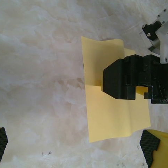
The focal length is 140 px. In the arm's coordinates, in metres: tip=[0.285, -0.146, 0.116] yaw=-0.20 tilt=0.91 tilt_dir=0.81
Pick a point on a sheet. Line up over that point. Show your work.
Sheet: at (113, 115)
Going straight down, the gripper lands at: (28, 129)
Error right in the picture ≈ 0.159 m
Error up in the picture ≈ 0.024 m
Picture right, in the arm's axes = (cos(yaw), sin(yaw)) = (cos(-0.20), sin(-0.20)) = (0.980, -0.199)
Picture up, in the arm's axes = (-sin(yaw), cos(yaw)) = (0.199, 0.980)
Move = error right × picture right + error up × picture up = 0.159 × (0.980, -0.199) + 0.024 × (0.199, 0.980) = (0.161, -0.008) m
New position = tip + move = (0.285, -0.146) + (0.161, -0.008) = (0.446, -0.154) m
Length of the move = √(0.161² + (-0.008)²) = 0.161 m
Lined up already (within 0.02 m)? 0.161 ≥ 0.02, so no
